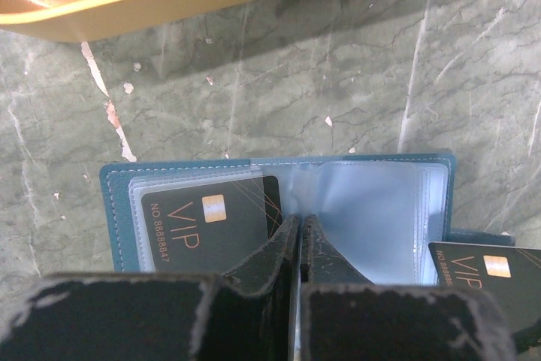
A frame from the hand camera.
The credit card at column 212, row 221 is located 4 cm from the end effector's fingertips.
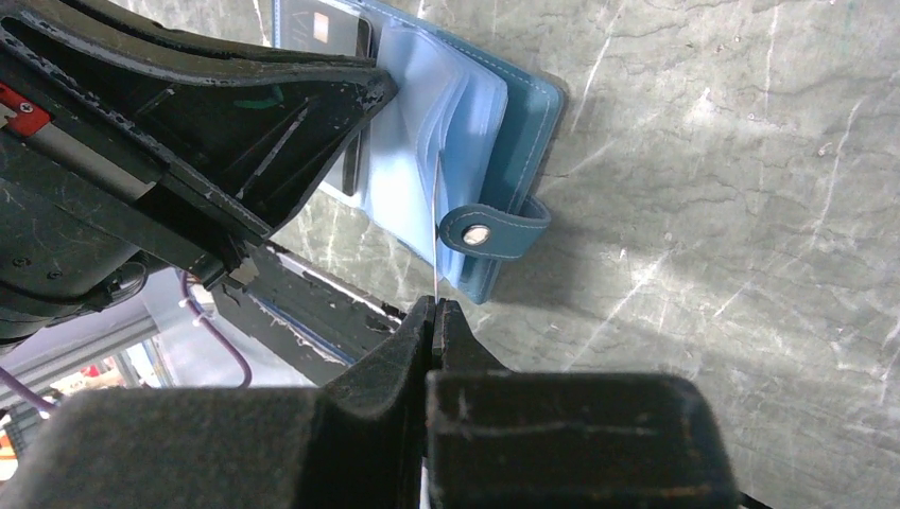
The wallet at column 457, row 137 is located 6 cm from the end effector's fingertips.
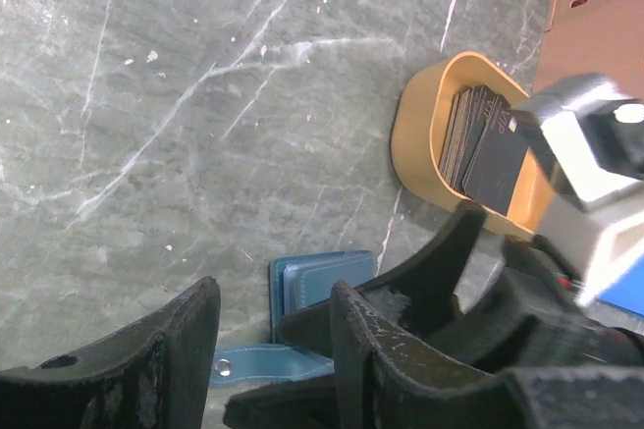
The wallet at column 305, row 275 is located 11 cm from the end effector's fingertips.
